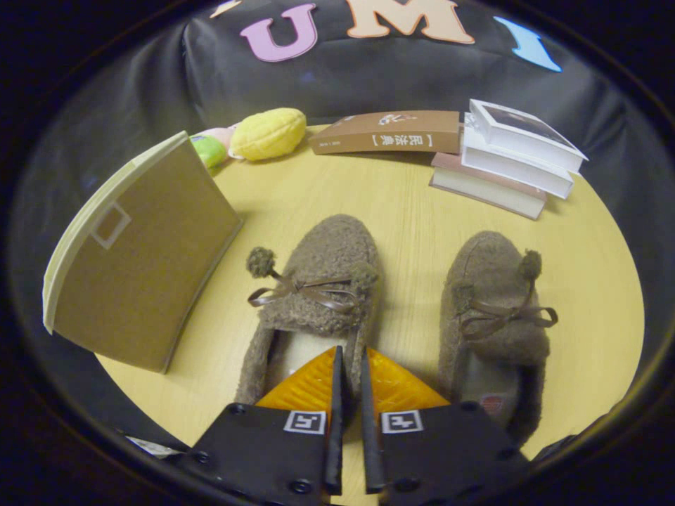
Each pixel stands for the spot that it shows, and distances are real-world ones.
Euclidean the point at <270, 266>–the point at <326, 193> = 0.19 m.
which farther the point at <270, 266> vs the point at <221, 183> = The point at <221, 183>.
the point at <386, 98> observed depth = 0.55 m.
3D dist the point at <357, 358> to the point at <221, 183> = 0.45 m.
